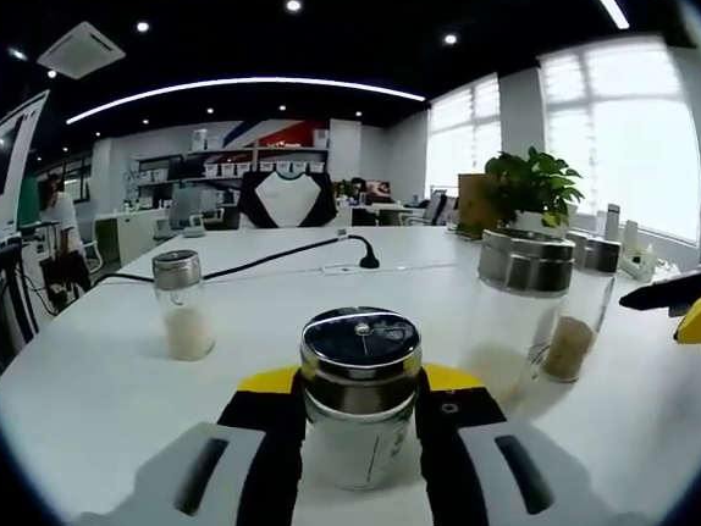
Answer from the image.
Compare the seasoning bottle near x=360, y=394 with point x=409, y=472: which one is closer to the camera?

The seasoning bottle near x=360, y=394.

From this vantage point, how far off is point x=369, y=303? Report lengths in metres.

0.323 metres.

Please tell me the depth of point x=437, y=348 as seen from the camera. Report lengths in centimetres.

22.1 centimetres.

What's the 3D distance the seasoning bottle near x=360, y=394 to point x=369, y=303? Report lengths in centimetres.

24.8 centimetres.

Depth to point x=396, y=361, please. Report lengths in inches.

3.0 inches.

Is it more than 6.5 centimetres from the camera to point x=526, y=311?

Yes.

